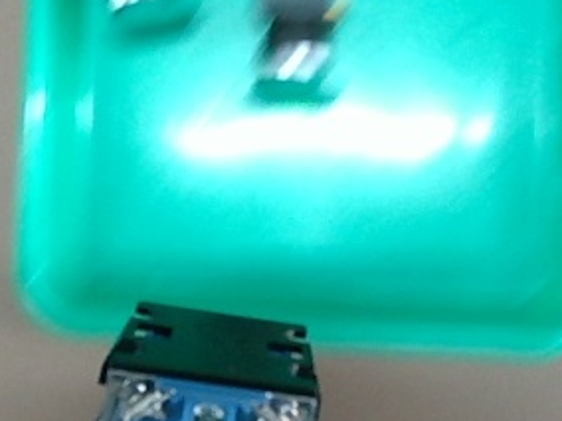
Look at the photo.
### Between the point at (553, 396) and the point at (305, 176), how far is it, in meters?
approximately 0.148 meters

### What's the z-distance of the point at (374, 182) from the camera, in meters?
approximately 0.347 meters

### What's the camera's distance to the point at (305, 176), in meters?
approximately 0.348 meters

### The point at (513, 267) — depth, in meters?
approximately 0.345 meters

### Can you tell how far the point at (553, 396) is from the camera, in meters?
approximately 0.346 meters

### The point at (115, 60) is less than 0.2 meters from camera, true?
nope

